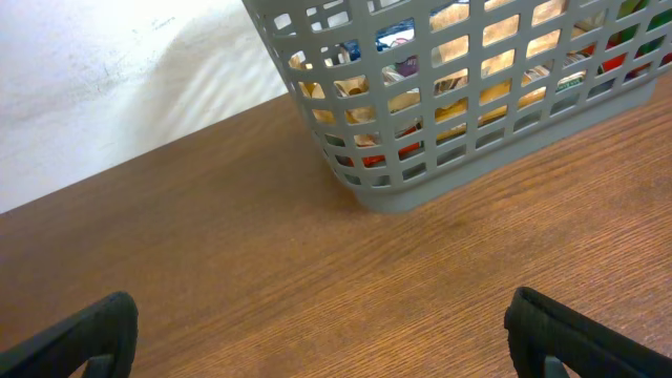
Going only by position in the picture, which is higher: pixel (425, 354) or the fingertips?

In the picture, the fingertips appear higher than pixel (425, 354).

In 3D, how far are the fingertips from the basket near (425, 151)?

It's 20.2 centimeters.

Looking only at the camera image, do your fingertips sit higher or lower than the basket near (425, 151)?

The fingertips are lower in the camera image.

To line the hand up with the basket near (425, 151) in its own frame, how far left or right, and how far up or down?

Move the gripper 7.1 centimeters to the right and 2.1 centimeters down.

